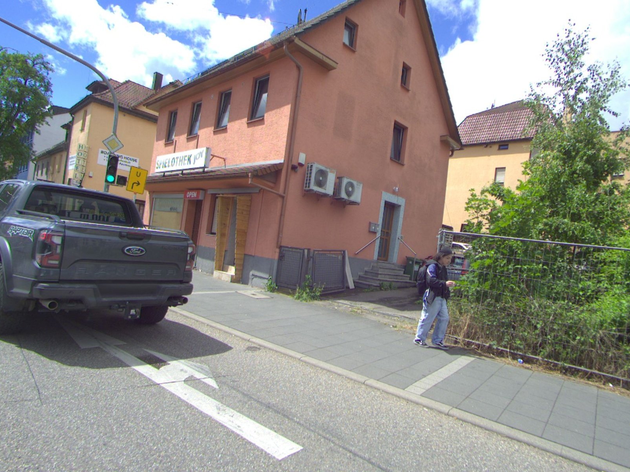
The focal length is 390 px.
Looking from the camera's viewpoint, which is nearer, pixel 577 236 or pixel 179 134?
pixel 577 236

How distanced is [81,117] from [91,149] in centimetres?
356

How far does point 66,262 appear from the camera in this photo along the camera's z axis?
3885 mm

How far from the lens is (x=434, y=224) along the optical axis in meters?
16.1

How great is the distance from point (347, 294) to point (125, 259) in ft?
24.9

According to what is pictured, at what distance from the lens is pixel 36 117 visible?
1305 inches

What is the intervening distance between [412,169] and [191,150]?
27.9ft

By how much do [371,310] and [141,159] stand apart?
24861 millimetres

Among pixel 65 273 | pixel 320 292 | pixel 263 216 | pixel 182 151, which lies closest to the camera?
pixel 65 273

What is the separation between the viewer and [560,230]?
7586 mm

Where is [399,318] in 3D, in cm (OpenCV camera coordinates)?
(189, 175, 845)

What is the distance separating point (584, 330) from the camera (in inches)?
227

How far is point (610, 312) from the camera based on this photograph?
6278 millimetres

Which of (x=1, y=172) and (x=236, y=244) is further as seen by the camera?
(x=1, y=172)

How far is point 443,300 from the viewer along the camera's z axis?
20.8 feet

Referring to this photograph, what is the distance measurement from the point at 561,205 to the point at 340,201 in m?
5.90

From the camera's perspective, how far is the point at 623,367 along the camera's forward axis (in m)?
5.31

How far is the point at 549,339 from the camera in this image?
5863 millimetres

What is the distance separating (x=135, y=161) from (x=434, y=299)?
89.4ft

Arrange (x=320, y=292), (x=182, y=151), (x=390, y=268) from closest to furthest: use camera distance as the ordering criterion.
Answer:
(x=320, y=292) < (x=390, y=268) < (x=182, y=151)

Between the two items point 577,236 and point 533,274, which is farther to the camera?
point 577,236

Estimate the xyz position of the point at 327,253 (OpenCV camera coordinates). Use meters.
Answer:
(0.39, 0.51, 11.97)

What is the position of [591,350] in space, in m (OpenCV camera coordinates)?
(4.13, 1.64, 5.50)
